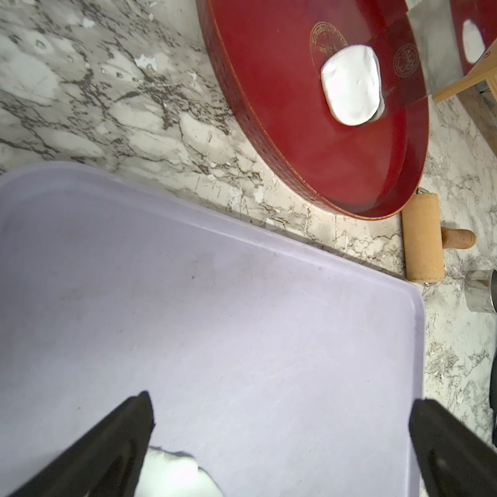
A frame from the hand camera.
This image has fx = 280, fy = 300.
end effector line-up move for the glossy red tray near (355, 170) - 0.077 m to the right, 0.031 m up
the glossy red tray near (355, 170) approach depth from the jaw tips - 0.228 m
